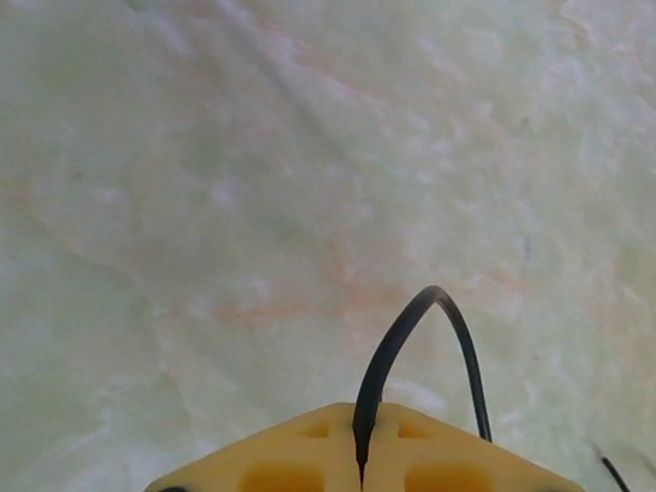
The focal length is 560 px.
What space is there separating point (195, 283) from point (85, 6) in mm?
91

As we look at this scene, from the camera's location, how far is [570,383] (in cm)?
26.3

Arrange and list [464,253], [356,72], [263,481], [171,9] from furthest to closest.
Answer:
[464,253] → [356,72] → [171,9] → [263,481]

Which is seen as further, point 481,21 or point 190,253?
point 481,21

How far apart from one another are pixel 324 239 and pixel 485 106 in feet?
0.347

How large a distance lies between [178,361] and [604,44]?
278mm

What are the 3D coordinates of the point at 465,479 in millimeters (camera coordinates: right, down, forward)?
(18, 30, 72)

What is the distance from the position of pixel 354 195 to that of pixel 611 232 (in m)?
0.162

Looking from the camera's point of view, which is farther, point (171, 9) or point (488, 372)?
point (488, 372)

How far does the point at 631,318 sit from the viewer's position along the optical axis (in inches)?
11.46

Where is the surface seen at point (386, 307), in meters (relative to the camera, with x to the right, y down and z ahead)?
(0.023, 0.024, 0.214)

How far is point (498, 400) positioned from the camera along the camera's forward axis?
239mm

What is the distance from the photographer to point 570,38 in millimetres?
283

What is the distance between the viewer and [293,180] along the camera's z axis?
198mm

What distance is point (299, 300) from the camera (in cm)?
19.6

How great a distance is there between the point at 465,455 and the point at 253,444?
29 millimetres

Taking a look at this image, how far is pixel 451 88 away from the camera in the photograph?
0.783 feet

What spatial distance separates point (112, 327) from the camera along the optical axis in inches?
6.55

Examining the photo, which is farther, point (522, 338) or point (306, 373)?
point (522, 338)

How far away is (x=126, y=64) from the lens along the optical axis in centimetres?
17.3

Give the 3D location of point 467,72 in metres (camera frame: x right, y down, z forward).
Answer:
(0.063, -0.078, 0.244)

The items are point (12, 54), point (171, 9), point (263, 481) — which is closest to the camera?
point (263, 481)

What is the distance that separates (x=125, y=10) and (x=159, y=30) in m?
0.011
